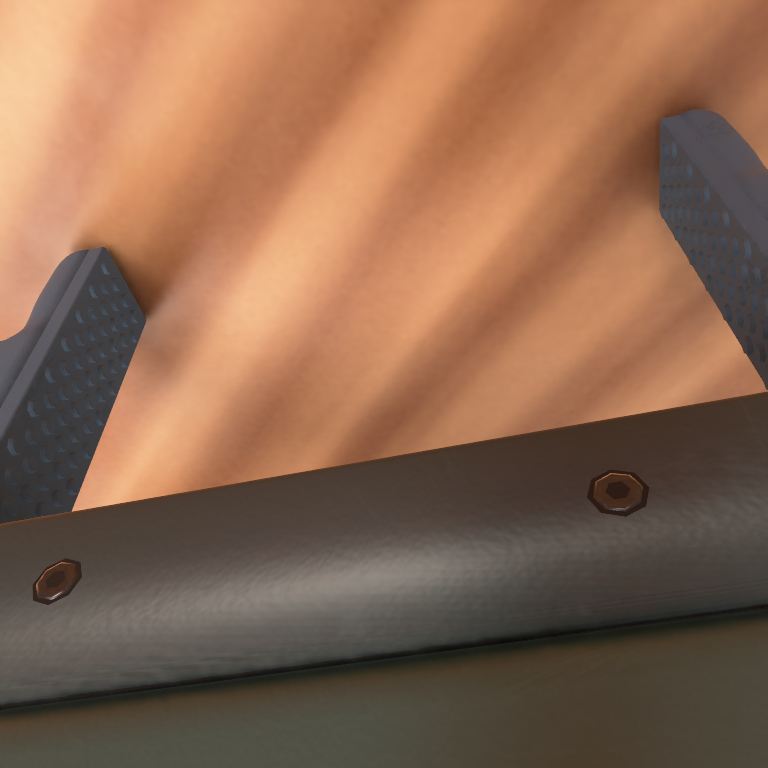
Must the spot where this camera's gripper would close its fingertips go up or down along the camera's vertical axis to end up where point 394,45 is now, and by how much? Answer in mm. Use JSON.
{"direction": "up", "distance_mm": 27}

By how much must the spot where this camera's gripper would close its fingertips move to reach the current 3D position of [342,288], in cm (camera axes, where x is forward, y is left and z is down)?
(1.0, 0.8, 1.1)

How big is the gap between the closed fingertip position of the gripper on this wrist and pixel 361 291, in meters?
0.016

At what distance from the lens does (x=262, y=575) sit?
62 mm

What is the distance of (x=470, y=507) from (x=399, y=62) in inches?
3.74

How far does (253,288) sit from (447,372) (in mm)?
49

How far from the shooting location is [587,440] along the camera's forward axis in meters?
0.065

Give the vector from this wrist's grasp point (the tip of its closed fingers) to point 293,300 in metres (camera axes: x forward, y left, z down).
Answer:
(0.012, 0.019, 0.013)

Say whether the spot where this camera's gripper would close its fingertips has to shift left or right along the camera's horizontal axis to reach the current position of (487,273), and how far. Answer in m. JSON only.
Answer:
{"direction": "right", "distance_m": 0.023}

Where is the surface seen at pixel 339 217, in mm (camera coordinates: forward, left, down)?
(148, 9, -34)

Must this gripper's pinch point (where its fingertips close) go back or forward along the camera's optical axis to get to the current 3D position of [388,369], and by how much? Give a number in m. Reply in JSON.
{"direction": "forward", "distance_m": 0.024}

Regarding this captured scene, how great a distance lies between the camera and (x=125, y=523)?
0.231 feet

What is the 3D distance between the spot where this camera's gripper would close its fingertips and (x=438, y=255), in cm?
1.4

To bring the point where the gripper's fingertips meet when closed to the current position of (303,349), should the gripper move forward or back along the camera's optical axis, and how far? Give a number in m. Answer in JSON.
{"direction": "forward", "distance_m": 0.020}

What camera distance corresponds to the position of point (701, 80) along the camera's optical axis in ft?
0.431

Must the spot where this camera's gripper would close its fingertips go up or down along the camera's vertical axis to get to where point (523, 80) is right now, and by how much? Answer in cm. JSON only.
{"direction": "up", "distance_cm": 2.3}

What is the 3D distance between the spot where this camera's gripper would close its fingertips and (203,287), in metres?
0.041

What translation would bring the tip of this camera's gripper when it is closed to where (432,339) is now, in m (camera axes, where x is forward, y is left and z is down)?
(0.018, -0.012, 0.022)

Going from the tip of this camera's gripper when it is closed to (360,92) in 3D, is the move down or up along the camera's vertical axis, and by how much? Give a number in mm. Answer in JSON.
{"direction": "up", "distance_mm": 21}

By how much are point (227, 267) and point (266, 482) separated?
0.310 ft
